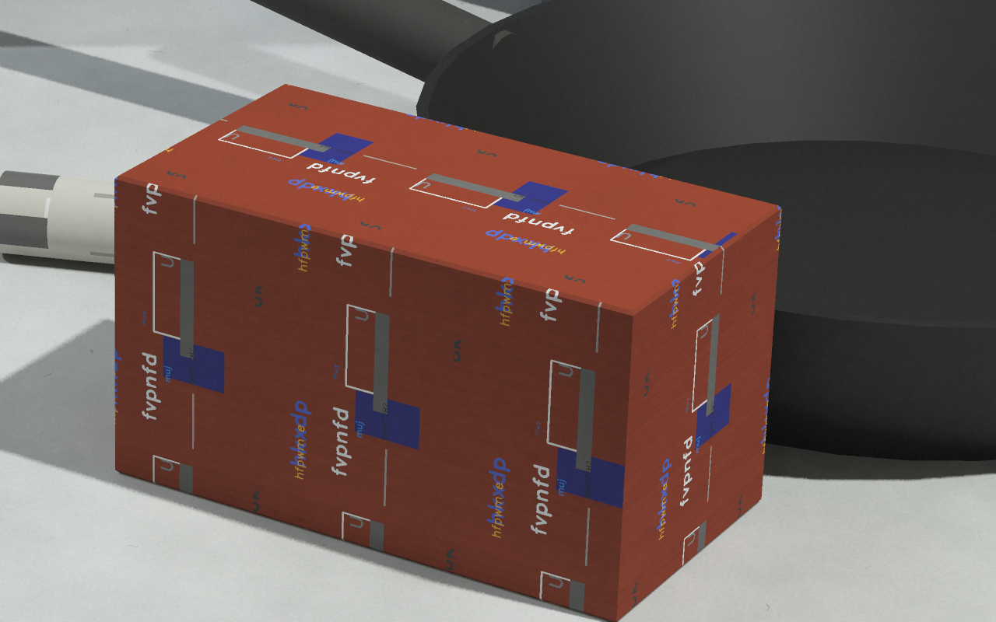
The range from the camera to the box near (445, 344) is 867mm.
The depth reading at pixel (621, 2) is 1102mm.
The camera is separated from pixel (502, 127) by 1059mm.
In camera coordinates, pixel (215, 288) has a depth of 893mm.
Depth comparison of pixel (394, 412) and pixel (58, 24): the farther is pixel (58, 24).
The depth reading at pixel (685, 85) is 1108mm.
